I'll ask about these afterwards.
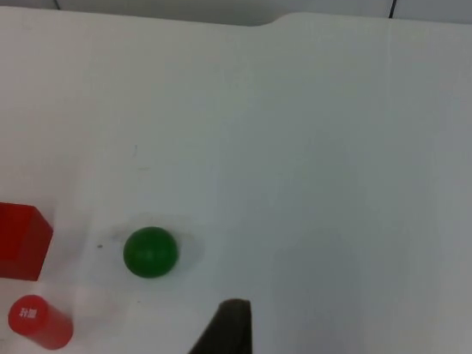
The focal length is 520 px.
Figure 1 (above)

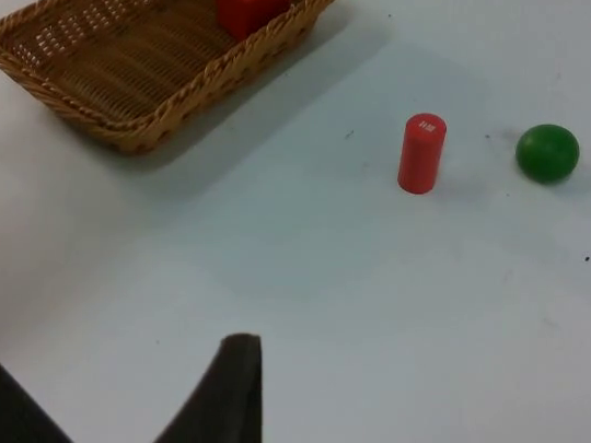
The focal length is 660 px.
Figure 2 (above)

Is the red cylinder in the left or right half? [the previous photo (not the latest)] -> left
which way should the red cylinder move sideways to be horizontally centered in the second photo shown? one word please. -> left
